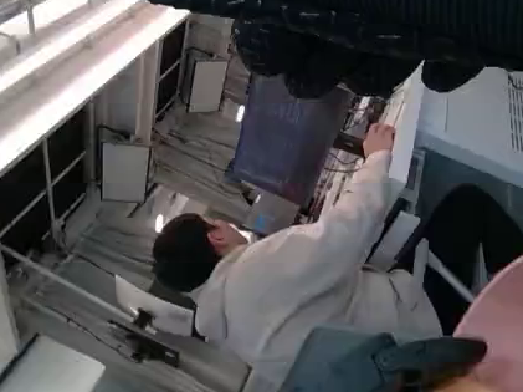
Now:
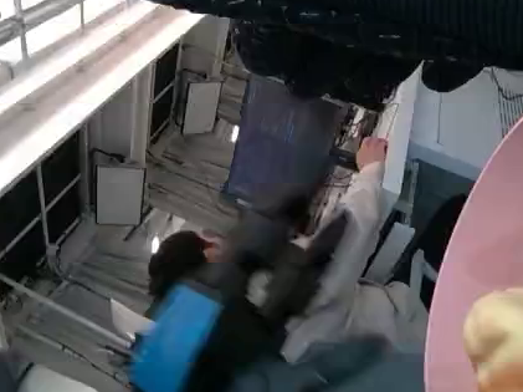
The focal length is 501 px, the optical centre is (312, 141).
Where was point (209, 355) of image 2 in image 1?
moved
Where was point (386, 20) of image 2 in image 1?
on the gripper
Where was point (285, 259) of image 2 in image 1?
moved
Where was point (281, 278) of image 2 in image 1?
moved
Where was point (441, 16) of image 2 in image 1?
on the gripper
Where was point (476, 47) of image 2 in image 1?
on the gripper
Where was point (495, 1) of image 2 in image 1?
on the gripper
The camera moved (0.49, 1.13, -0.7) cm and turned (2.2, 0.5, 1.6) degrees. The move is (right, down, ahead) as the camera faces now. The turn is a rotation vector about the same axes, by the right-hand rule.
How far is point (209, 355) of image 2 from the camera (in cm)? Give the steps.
In image 1: it moved, so can't triangulate
Estimated depth ≈ 22.2 cm
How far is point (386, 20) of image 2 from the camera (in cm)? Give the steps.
In image 1: it moves with the camera, so can't triangulate
Estimated depth ≈ 7.3 cm
